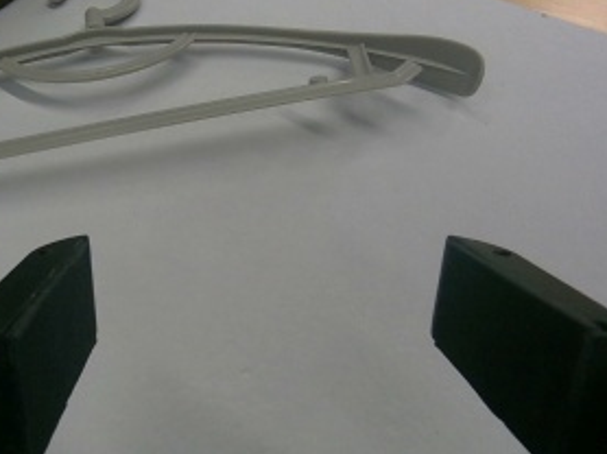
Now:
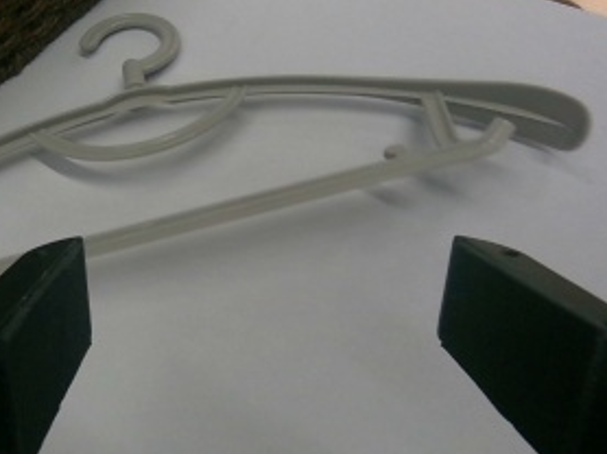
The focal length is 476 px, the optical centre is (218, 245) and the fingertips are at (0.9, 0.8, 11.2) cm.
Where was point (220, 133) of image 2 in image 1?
[169, 71]
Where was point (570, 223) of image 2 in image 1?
[468, 154]
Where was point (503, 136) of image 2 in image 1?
[410, 73]
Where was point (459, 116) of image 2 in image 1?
[379, 67]
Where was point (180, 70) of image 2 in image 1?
[137, 22]
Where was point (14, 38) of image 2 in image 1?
out of view
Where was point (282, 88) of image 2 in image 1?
[226, 36]
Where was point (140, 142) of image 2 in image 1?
[95, 69]
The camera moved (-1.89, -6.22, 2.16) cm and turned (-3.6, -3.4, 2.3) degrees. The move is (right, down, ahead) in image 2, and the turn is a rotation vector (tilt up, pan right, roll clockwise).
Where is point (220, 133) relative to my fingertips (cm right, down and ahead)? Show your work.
Match in image 1: (169, 71)
Lens distortion: small
With the camera's turn undone = (169, 71) rotated by (3.6, 3.4, -2.3) degrees = (189, 39)
Disparity in y = 39 − 133 = -94 px
Pixels from centre = 39 − 245 = -206 px
Depth = (focal length × move down − pixels from centre × move ahead) ÷ disparity = (476 × (-6.22) − (-206) × 2.16) ÷ (-94) = (-2960.72 − (-444.96)) ÷ (-94) = -2515.76 ÷ (-94) = 26.8 cm
Right of the camera = (x − centre x) × depth ÷ focal length = (220 − 218) × 26.8 ÷ 476 = 0.1 cm
Down from the camera = (y − centre y) × depth ÷ focal length = (133 − 245) × 26.8 ÷ 476 = -6.3 cm
Offset = (right, down, depth) − fingertips = (0.1, -6.3, 26.8) − (0.9, 0.8, 11.2) = (-0.8, -7.1, 15.6) cm
Is that point where the fingertips would close? no
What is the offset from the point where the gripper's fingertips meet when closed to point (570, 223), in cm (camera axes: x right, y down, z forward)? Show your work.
Match in image 1: (468, 154)
Lens distortion: small
With the camera's turn undone = (468, 154) rotated by (3.6, 3.4, -2.3) degrees = (505, 108)
Disparity in y = 108 − 223 = -115 px
Pixels from centre = 108 − 245 = -137 px
Depth = (focal length × move down − pixels from centre × move ahead) ÷ disparity = (476 × (-6.22) − (-137) × 2.16) ÷ (-115) = (-2960.72 − (-295.92)) ÷ (-115) = -2664.8 ÷ (-115) = 23.2 cm
Right of the camera ≈ 17.4 cm
Down from the camera ≈ -1.1 cm
Offset = (right, down, depth) − fingertips = (17.4, -1.1, 23.2) − (0.9, 0.8, 11.2) = (16.5, -1.9, 12.0) cm
Is that point where the fingertips would close? no
